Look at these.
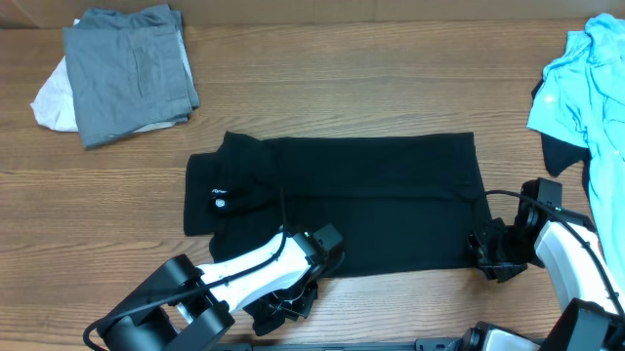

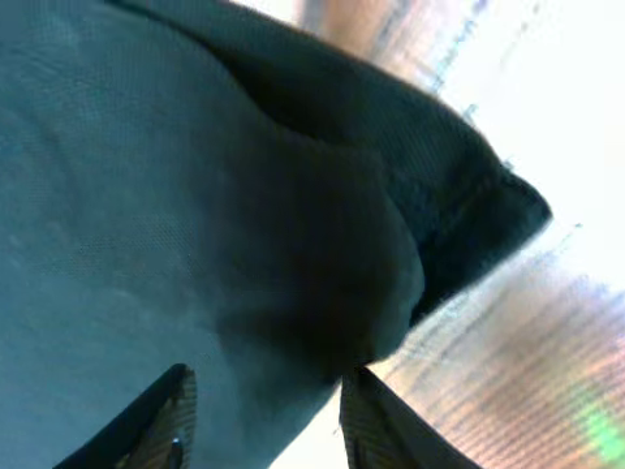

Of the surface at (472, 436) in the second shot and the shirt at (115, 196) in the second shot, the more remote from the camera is the surface at (472, 436) in the second shot.
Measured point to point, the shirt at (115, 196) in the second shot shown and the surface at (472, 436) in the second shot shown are 12.3 centimetres apart.
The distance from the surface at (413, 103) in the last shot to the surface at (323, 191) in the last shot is 2.3 centimetres.
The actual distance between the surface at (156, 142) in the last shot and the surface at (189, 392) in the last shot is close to 5.5 centimetres.
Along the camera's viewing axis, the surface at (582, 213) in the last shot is 8.7 centimetres out.
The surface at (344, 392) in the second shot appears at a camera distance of 9.8 centimetres.
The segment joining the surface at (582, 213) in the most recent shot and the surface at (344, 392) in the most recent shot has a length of 6.1 centimetres.
